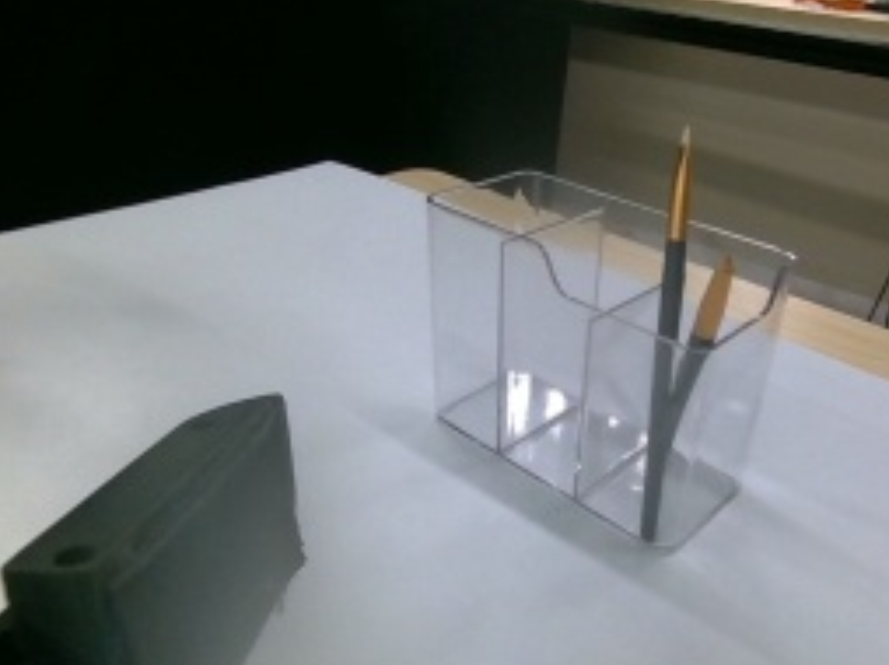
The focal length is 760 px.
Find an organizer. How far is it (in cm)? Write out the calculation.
Position in the image: (554, 355)
Endpoints: (430, 306), (757, 410)
Size in pixels = √((757 - 430)² + (410 - 306)²) = 343 px
Real size ≈ 13.2 cm
Distance = focal length × real size / size in pixels = 760 × 13.2 / 343 = 29.2 cm
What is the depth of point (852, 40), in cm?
99.0
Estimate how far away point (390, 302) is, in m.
0.43
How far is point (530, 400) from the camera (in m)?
0.29
